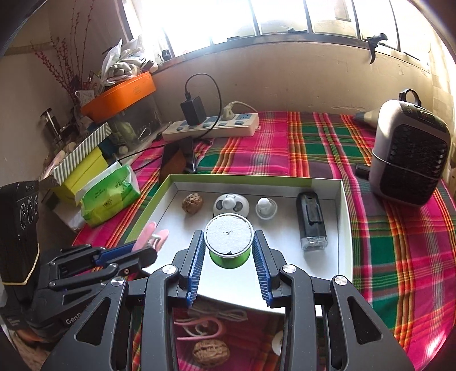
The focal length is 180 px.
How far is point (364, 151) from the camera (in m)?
0.247
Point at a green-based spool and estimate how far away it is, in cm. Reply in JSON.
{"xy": [229, 243], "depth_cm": 11.1}
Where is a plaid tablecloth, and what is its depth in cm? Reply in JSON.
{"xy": [285, 142], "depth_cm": 31.4}
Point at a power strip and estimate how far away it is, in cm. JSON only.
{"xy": [216, 130], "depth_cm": 37.4}
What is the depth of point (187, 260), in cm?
8.5
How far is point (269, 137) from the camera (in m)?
0.338
